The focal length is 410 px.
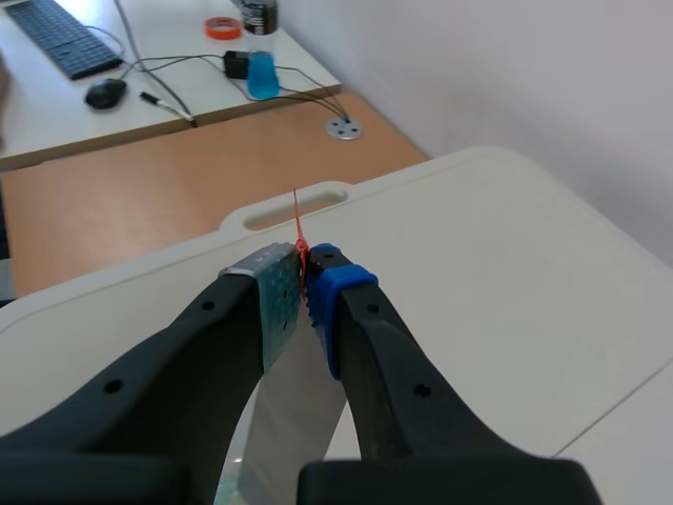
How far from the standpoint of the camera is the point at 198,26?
1.035 meters

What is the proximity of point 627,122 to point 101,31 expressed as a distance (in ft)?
3.610

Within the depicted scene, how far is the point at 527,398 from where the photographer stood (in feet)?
0.942

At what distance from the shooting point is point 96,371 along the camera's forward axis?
0.265 meters

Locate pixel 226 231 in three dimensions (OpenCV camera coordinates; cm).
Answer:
(-9.9, -1.5, 35.0)

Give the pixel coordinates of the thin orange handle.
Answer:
[298,226]

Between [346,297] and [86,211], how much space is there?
694 mm

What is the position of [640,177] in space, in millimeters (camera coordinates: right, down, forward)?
(360, -88, 491)

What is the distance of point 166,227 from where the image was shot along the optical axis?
0.645 m

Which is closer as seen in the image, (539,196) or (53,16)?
(539,196)

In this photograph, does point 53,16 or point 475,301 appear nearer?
point 475,301

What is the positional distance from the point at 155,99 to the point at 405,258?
0.696 metres

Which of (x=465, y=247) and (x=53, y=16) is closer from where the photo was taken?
(x=465, y=247)

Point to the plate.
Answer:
(293, 420)

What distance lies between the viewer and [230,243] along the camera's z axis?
342 millimetres

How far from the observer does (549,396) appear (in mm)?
290

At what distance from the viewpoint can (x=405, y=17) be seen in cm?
71.2

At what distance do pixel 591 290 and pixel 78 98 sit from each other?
92.1 cm

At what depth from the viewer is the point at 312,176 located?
0.753 metres
